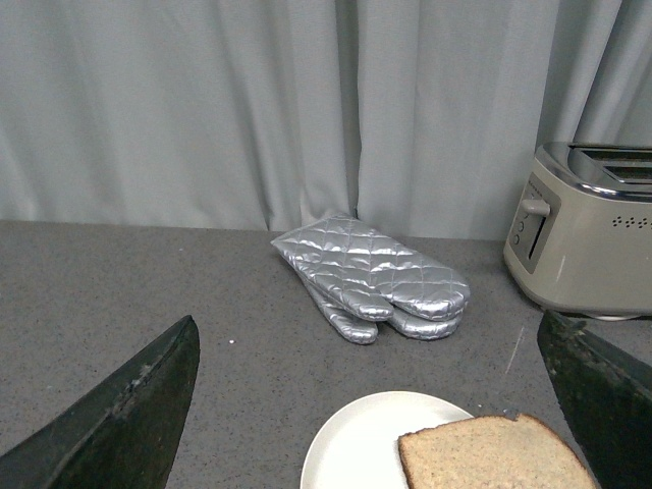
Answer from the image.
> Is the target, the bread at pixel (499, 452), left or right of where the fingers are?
Right
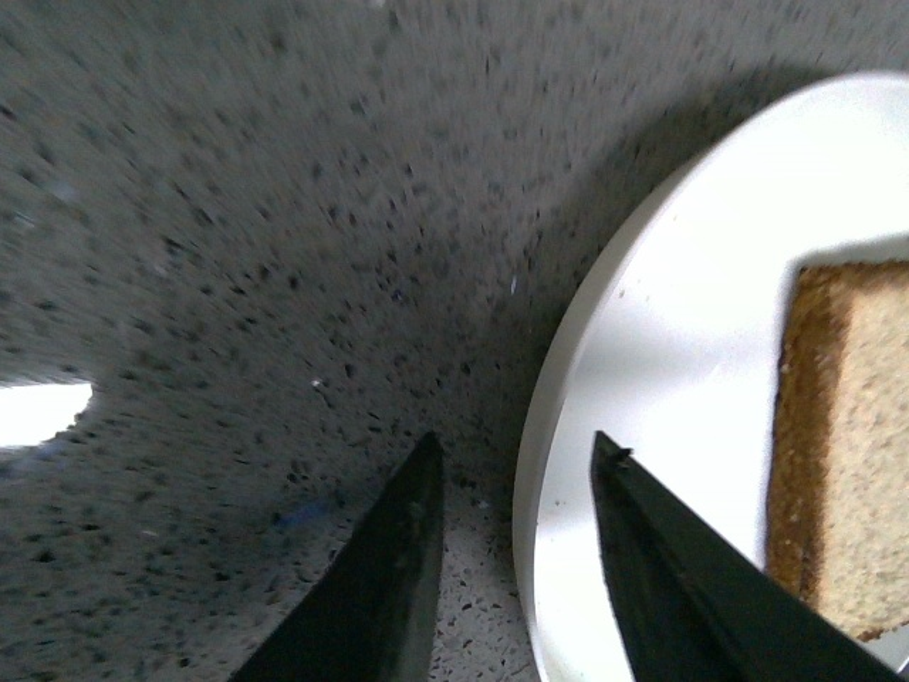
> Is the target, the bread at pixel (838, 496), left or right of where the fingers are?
Right
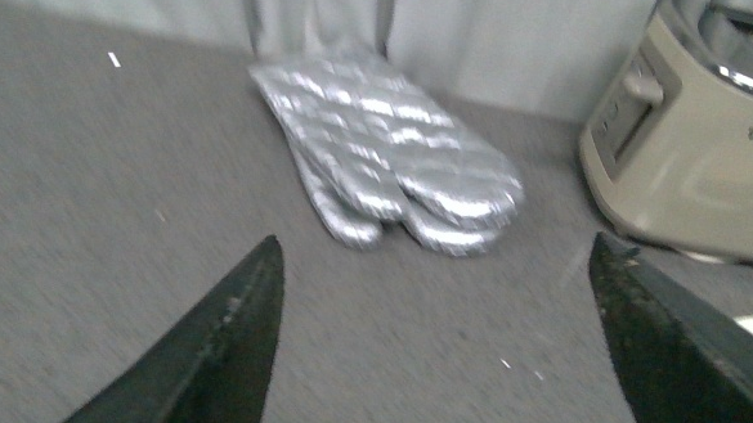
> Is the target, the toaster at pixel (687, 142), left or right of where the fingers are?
Right
